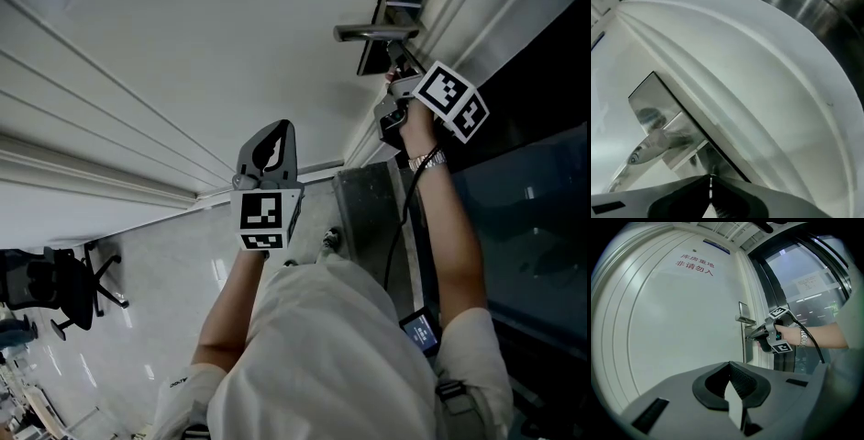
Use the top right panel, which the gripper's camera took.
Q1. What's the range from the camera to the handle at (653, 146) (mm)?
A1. about 60 millimetres

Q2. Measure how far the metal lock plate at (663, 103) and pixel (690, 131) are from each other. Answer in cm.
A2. about 6.3 centimetres

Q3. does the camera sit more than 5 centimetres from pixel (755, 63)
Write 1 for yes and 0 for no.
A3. 1

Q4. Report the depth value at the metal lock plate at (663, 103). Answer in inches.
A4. about 4.9 inches

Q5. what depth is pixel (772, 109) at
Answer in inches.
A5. about 3.8 inches

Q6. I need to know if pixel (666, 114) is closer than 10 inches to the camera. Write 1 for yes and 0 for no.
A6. 1

